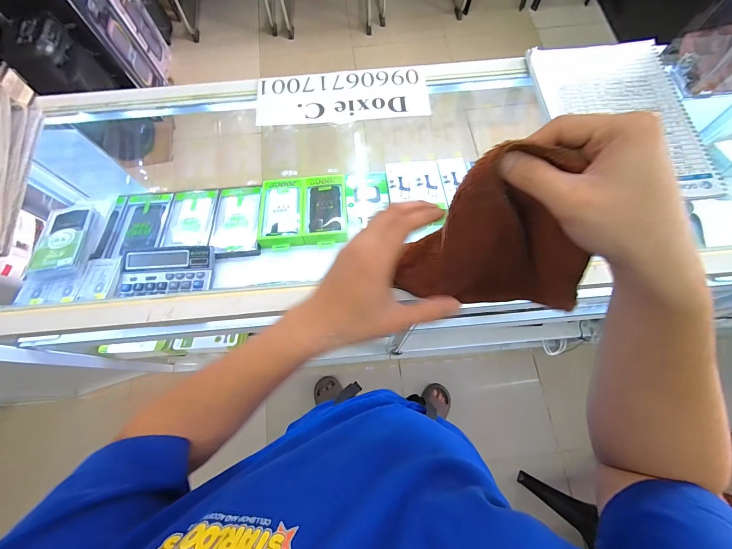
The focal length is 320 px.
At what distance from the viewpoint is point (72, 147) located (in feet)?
2.34

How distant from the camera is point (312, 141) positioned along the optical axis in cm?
79.8

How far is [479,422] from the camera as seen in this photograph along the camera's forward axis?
4.762 feet

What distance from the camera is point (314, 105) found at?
529mm

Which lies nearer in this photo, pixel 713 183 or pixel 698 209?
pixel 713 183

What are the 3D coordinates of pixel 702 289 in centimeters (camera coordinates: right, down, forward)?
(21.1, 0.9, 20.2)

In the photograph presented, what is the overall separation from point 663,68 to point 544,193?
56.7 cm

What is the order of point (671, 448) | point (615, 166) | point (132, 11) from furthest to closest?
point (132, 11) → point (671, 448) → point (615, 166)

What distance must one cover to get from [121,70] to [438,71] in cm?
183.8

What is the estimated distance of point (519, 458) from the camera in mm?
1303

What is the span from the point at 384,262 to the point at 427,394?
3.979ft

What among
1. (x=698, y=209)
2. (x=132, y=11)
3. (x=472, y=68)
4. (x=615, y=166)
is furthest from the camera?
(x=132, y=11)

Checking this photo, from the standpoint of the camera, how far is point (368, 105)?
0.52 meters

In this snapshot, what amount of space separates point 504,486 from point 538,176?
4.901 ft

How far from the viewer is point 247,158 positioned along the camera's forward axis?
2.700 ft

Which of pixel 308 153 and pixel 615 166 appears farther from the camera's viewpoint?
pixel 308 153

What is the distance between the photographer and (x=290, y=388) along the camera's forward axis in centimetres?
152.7

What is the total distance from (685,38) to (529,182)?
59.4 cm

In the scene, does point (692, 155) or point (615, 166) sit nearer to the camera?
point (615, 166)

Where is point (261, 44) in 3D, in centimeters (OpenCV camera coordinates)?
(-71.5, -157.1, 219.2)

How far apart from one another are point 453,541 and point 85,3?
7.398 ft

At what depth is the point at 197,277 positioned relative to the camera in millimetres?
665

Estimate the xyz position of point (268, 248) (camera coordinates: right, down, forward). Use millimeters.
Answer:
(-215, -58, 713)
